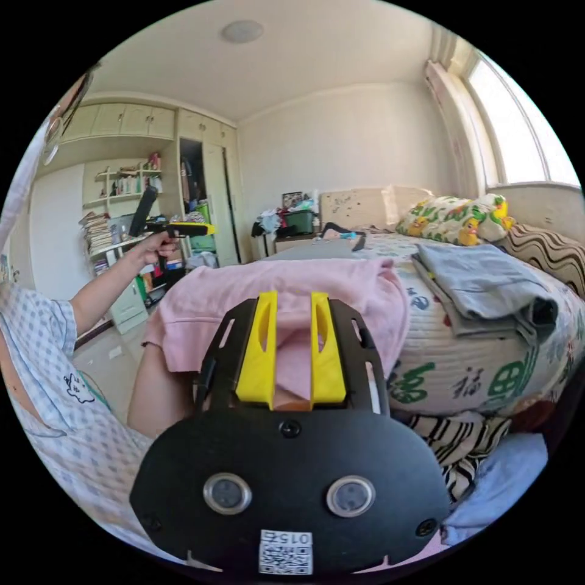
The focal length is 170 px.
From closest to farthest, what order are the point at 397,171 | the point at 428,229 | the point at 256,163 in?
the point at 428,229 → the point at 397,171 → the point at 256,163

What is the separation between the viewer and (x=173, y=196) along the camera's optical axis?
81.14 inches

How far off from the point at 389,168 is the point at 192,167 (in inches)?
129.13

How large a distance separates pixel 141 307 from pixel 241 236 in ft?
7.25

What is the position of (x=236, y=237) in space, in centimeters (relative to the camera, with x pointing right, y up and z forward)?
(-105.5, 113.6, 312.9)

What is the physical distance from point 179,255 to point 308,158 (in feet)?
8.86

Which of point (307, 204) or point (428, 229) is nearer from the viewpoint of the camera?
point (428, 229)

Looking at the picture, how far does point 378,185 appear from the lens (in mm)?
2218

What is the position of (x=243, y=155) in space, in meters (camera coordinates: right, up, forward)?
(-0.976, 2.916, 2.783)

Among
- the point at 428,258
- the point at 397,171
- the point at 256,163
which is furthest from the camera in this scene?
the point at 256,163

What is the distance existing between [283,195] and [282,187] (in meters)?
0.17

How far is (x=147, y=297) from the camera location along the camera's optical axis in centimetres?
218.5

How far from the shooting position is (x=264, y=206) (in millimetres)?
3113

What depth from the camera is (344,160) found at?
7.408 ft

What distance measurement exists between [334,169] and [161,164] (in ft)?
9.77

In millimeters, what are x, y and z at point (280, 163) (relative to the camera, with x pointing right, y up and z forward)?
(-196, 2473, 2663)

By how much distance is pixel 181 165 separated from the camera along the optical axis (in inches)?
75.62

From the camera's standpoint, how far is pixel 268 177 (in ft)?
9.33

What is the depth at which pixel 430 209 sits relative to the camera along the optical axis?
125.5 centimetres

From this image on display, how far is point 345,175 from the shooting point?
2.36m

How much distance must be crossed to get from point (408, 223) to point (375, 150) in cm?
165.6

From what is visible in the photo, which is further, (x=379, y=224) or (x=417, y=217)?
(x=379, y=224)

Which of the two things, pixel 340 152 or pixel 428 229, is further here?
pixel 340 152
